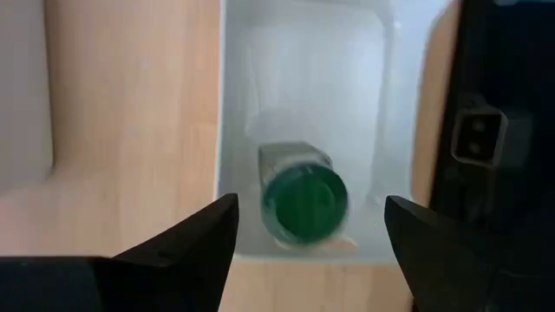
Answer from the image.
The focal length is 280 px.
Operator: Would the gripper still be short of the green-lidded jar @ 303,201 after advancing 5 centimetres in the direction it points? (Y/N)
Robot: N.
